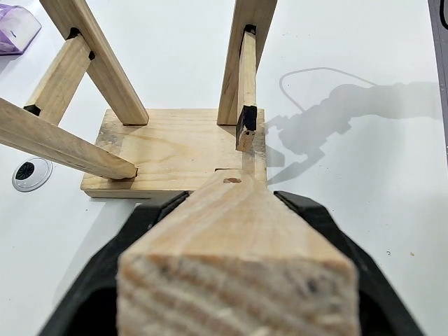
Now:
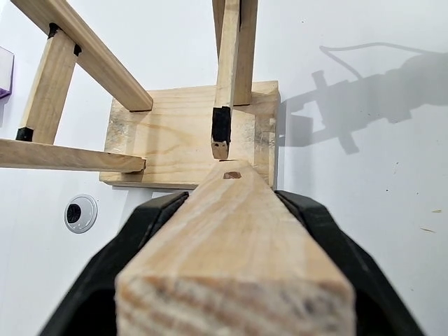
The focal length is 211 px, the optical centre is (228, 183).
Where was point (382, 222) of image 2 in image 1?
hidden
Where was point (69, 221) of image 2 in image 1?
[17, 177]
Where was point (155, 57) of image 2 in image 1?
[164, 69]
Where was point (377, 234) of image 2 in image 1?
hidden
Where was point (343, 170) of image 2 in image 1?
hidden
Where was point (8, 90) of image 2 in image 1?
[20, 50]
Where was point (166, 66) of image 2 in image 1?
[171, 79]
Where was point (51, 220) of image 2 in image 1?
out of view
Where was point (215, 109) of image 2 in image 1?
moved
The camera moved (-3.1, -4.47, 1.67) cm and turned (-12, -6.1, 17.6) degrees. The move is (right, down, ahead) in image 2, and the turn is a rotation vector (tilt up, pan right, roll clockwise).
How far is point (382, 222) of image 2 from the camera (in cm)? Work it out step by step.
Match in image 1: hidden, so can't triangulate
Estimated depth: about 22.8 cm
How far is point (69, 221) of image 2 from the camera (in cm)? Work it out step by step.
Match in image 1: (17, 177)
Lens distortion: small
Without the rotation = (17, 177) rotated by (12, 6.1, -17.6) degrees = (59, 191)
Parallax in y = 191 - 221 = -30 px
Pixels from centre = 191 - 183 = 8 px
Depth = (focal length * move down - pixels from centre * move ahead) / parallax = (211 * (-4.47) - 8 * 1.67) / (-30) = (-943.17 - 13.36) / (-30) = -956.53 / (-30) = 31.9 cm
